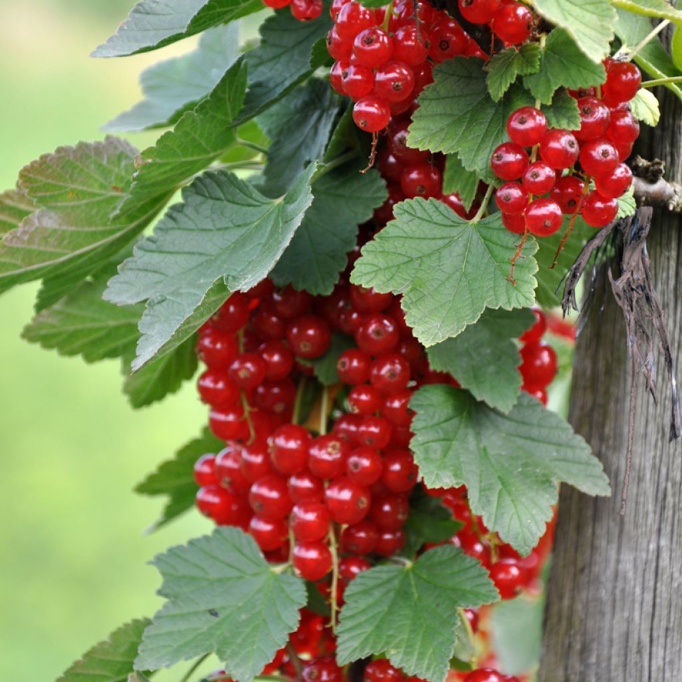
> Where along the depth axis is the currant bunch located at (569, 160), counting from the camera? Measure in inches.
9.9 in
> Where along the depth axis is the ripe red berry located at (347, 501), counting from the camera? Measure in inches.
11.2 in
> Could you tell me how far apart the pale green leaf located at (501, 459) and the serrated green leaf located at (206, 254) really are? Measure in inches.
3.0 in
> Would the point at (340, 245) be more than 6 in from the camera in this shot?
yes
